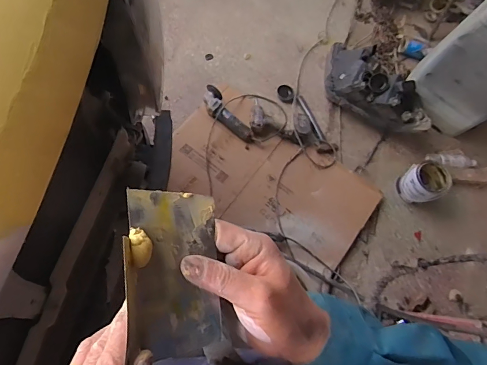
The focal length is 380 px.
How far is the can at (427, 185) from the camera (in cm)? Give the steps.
Opposite edges: (395, 182), (452, 182)
Physical size ≈ 24.5 cm
Apparent size = 452 − 395 = 57 px
Distance = focal length × physical size ÷ apparent size = 380 × 24.5 ÷ 57 = 163.3 cm
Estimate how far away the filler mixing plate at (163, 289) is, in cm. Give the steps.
Opposite edges: (169, 191), (176, 358)
Physical size ≈ 13.8 cm
Apparent size = √((176 − 169)² + (358 − 191)²) = 167 px
Distance = focal length × physical size ÷ apparent size = 380 × 13.8 ÷ 167 = 31.4 cm
